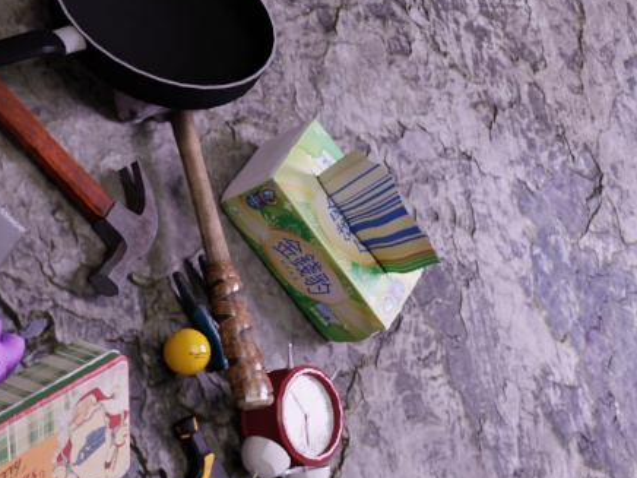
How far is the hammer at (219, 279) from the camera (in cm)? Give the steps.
Edges: (174, 110), (257, 408)
Physical size across the line of sight ≈ 27.3 cm
Size in the image = √((257 − 174)² + (408 − 110)²) = 309 px
Focal length ≈ 1340 px
Depth = focal length × physical size ÷ size in the image = 1340 × 27.3 ÷ 309 = 118.4 cm
